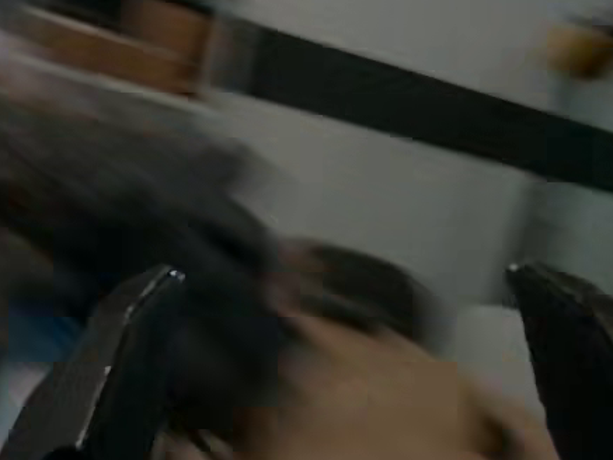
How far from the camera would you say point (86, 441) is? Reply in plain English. Point (86, 441) appears at a camera distance of 2.6 in.
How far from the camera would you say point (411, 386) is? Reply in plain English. Point (411, 386) appears at a camera distance of 31.3 in.
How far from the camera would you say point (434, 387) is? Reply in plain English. Point (434, 387) appears at a camera distance of 31.7 in.
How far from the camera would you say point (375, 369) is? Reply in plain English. Point (375, 369) appears at a camera distance of 32.2 in.
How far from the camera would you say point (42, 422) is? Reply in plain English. Point (42, 422) appears at a camera distance of 2.7 in.
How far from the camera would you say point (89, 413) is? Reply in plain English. Point (89, 413) appears at a camera distance of 2.7 in.
